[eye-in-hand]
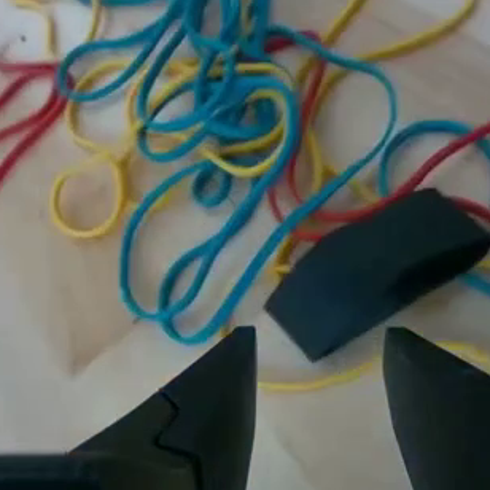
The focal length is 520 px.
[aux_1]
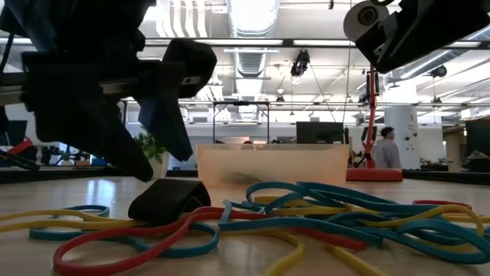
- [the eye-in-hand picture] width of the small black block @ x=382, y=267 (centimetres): 2.4
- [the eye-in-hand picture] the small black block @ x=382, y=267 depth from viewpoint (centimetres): 11.4
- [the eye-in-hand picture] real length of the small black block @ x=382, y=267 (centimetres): 5.3
